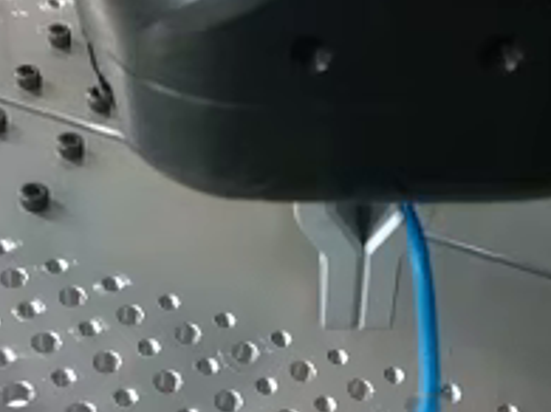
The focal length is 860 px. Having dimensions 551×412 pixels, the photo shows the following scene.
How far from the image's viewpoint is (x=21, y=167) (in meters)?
0.319

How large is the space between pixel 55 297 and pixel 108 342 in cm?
2.5

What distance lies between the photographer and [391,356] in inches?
11.41

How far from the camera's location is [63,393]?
10.13 inches

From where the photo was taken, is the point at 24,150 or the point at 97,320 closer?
the point at 97,320

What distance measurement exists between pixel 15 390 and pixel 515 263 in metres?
0.191

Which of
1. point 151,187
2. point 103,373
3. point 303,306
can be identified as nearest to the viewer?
point 103,373

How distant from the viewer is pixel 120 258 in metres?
0.298

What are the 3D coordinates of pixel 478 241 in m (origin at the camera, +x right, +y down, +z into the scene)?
(0.080, 0.014, 0.337)

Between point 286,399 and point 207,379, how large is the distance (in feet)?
0.085

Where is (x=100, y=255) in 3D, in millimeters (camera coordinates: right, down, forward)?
(-61, 17, 297)

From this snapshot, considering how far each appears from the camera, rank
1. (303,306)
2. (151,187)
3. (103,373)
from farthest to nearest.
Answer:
(151,187)
(303,306)
(103,373)

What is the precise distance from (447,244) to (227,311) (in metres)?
0.097

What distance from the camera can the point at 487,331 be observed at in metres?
0.306

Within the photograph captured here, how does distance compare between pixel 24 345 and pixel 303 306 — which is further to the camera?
pixel 303 306

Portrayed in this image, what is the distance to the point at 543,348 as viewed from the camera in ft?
1.000

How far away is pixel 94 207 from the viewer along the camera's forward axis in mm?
312

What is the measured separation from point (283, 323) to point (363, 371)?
3.1 centimetres

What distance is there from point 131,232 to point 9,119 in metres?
0.072

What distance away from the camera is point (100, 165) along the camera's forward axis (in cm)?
32.7

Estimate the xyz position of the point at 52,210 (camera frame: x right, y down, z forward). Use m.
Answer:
(-0.079, 0.002, 0.308)

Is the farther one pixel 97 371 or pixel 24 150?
pixel 24 150

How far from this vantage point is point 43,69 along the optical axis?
36.0cm
